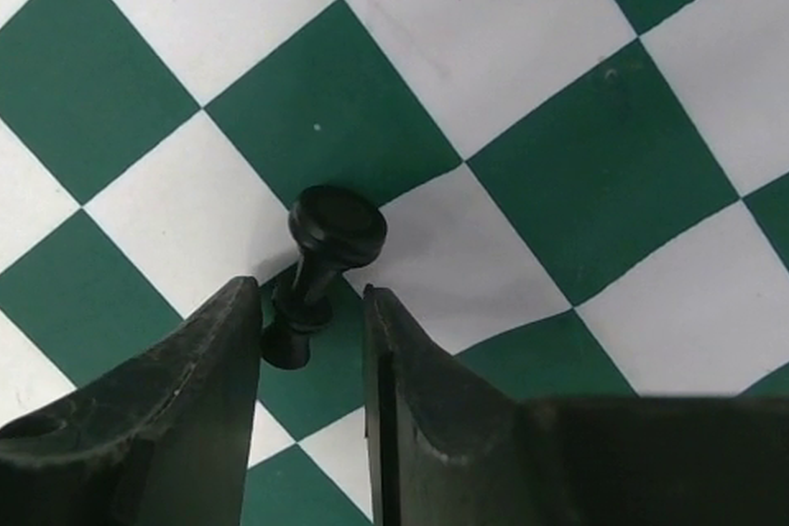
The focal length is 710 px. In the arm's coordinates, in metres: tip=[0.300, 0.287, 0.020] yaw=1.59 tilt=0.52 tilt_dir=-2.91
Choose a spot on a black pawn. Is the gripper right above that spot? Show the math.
Black pawn: at (336, 221)
Going straight down, the gripper lands at: (308, 294)
Offset right in the picture ≈ 0.007 m
Offset up in the picture ≈ 0.020 m
Picture right, in the arm's axes = (cos(yaw), sin(yaw)) = (cos(1.59), sin(1.59)) = (-0.019, 1.000)
Picture up, in the arm's axes = (-sin(yaw), cos(yaw)) = (-1.000, -0.019)
Move = offset right × picture right + offset up × picture up = 0.007 × (-0.019, 1.000) + 0.020 × (-1.000, -0.019) = (-0.020, 0.007) m
New position = tip + move = (0.300, 0.287) + (-0.020, 0.007) = (0.280, 0.294) m
Distance to move = √((-0.020)² + 0.007²) = 0.021 m
Lined up (within 0.02 m)? 0.021 ≥ 0.02, so no
